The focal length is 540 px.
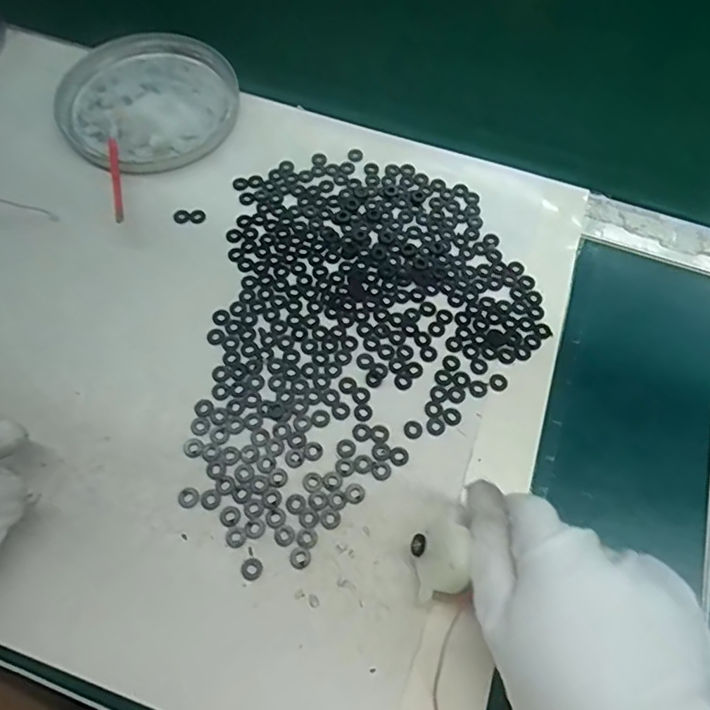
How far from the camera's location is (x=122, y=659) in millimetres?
254

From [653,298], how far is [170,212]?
1.060ft

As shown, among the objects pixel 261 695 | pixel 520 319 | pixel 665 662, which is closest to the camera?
pixel 665 662

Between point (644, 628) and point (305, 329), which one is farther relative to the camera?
point (305, 329)

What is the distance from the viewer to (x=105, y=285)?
35.5 centimetres

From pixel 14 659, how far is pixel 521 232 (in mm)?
372

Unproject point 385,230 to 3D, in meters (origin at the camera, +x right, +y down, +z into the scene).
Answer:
(0.021, -0.084, 0.364)

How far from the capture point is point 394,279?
348mm

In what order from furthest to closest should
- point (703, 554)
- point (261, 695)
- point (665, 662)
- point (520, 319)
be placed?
point (520, 319) > point (703, 554) > point (261, 695) > point (665, 662)

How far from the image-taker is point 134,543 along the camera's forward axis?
27.5cm

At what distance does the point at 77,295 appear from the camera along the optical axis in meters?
0.35

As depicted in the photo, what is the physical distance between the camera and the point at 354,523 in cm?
28.5

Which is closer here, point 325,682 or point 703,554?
point 325,682

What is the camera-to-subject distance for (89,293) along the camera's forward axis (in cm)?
35.5

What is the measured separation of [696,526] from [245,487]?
24.4cm

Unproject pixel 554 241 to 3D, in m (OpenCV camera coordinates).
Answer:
(0.134, -0.077, 0.364)

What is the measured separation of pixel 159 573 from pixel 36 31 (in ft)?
1.28

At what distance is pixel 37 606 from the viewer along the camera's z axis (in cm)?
26.2

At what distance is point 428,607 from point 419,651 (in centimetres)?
2.0

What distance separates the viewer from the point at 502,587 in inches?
9.05

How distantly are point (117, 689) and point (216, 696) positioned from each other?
4.6 centimetres

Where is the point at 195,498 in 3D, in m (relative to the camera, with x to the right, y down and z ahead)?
(-0.084, 0.076, 0.287)

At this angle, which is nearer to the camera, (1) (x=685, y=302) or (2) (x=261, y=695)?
(2) (x=261, y=695)
